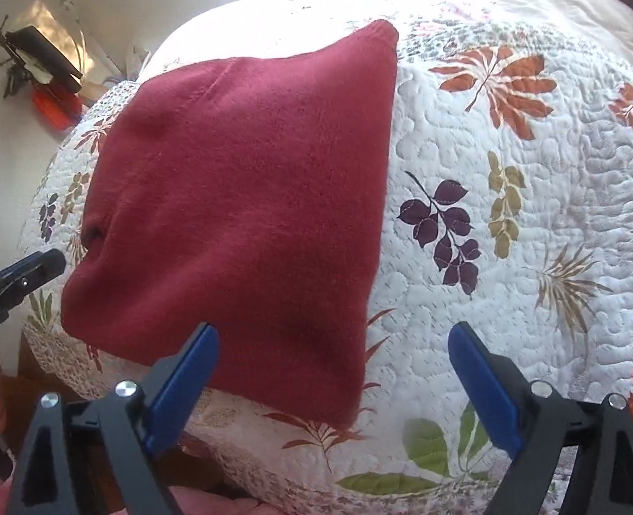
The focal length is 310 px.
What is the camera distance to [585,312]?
198mm

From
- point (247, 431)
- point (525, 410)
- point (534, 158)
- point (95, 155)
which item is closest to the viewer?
point (525, 410)

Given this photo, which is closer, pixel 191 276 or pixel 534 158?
pixel 191 276

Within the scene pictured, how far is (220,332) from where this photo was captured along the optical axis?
0.159 metres

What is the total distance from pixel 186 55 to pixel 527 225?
1.267 m

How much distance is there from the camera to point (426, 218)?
21.8 cm

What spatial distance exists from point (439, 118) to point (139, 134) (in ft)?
0.831

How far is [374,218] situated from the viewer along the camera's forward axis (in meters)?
0.167

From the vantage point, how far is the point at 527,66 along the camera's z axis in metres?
0.246

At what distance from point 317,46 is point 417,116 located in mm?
602

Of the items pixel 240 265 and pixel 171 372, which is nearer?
pixel 171 372

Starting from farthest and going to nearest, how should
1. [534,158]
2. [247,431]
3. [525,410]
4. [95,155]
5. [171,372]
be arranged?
[95,155] → [534,158] → [247,431] → [171,372] → [525,410]

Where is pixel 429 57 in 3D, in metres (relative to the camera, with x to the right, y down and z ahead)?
(0.145, -0.260, 0.319)

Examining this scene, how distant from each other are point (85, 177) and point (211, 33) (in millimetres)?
943

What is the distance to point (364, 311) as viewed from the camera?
16.0 centimetres

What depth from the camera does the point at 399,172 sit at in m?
0.223

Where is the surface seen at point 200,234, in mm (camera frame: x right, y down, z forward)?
(-68, -13, 172)

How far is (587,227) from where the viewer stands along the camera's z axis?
21.7 centimetres

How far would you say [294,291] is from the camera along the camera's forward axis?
0.501ft

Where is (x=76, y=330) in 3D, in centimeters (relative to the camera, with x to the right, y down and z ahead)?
(-18.0, 5.6, 17.3)

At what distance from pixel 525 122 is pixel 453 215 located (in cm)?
15.3

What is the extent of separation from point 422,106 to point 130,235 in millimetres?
250

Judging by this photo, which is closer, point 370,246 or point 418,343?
point 370,246
